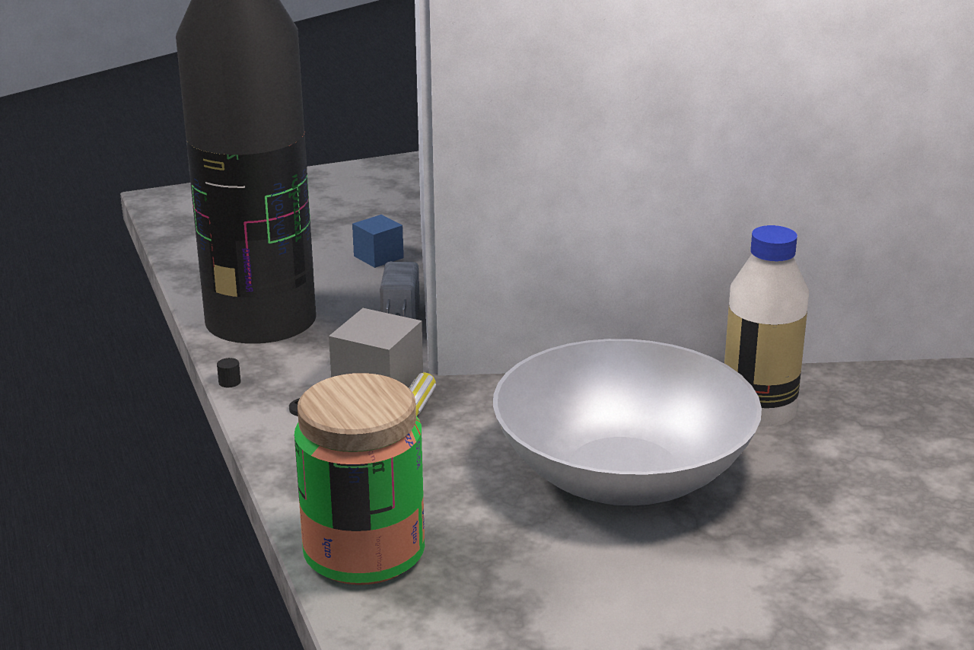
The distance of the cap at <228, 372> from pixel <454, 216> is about 20.2 cm.
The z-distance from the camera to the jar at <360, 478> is 85.6 cm.
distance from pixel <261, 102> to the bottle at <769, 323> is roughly 39.1 cm
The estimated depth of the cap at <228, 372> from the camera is 110.1 cm.
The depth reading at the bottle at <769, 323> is 101.7 cm.
